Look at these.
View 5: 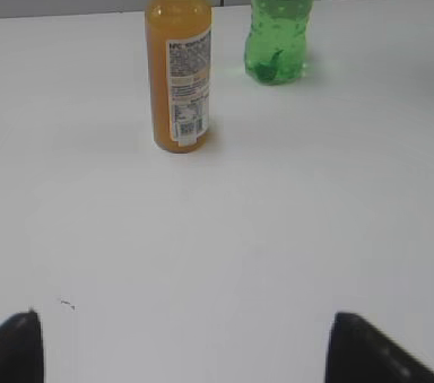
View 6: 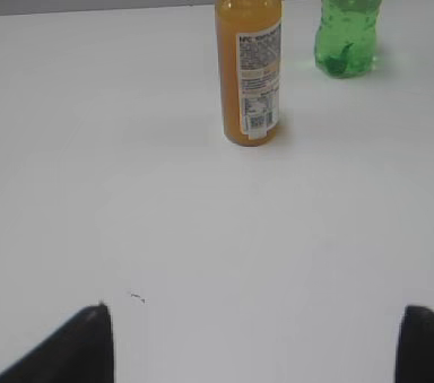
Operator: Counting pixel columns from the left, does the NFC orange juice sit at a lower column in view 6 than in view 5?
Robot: no
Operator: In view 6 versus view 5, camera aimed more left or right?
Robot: left
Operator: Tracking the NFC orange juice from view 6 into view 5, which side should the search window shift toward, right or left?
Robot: left
